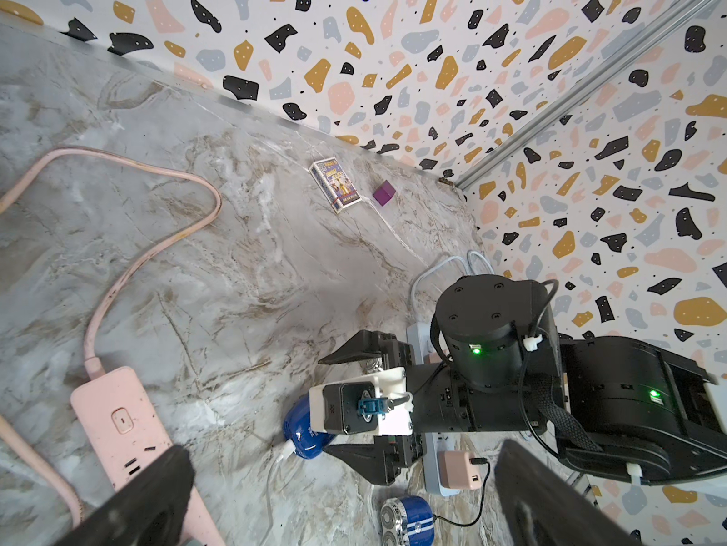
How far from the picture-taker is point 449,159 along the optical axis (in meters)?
0.844

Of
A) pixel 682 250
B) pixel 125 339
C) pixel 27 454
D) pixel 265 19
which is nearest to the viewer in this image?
pixel 27 454

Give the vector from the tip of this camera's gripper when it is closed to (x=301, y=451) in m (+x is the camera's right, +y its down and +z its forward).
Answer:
(-0.059, 0.120, 0.214)

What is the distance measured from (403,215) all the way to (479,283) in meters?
0.446

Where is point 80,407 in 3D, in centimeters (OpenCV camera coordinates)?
(-21.2, 9.4, 21.1)

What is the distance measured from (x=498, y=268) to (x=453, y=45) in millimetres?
528

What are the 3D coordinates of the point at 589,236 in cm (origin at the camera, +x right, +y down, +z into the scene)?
(51.4, -7.7, 73.9)

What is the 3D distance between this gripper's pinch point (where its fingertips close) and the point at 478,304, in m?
0.153

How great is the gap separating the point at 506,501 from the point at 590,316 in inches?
31.62

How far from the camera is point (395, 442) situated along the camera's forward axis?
26.2cm

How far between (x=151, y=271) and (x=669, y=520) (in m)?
1.002

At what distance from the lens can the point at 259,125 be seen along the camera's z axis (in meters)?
0.490

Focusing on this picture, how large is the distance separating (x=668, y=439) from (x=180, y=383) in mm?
367

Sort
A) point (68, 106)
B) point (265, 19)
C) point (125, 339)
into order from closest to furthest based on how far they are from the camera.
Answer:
point (125, 339) < point (68, 106) < point (265, 19)

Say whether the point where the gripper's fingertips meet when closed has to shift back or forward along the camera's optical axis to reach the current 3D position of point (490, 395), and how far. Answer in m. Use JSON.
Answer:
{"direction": "forward", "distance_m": 0.147}

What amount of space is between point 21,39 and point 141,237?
0.236 m

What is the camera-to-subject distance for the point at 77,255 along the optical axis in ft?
0.881

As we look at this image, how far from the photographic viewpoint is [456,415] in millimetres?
253

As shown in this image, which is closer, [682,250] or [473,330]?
[473,330]

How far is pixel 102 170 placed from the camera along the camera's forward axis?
31.1 centimetres

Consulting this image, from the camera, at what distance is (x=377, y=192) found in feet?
1.995

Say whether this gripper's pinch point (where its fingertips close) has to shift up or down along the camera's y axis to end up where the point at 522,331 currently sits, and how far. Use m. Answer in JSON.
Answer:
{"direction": "up", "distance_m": 0.020}

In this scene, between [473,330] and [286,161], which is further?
[286,161]

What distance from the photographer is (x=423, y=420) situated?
264 millimetres

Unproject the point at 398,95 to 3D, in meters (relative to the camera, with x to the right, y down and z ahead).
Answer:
(0.065, -0.321, 0.609)

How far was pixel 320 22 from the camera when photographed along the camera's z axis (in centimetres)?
45.2

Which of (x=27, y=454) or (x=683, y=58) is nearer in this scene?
(x=27, y=454)
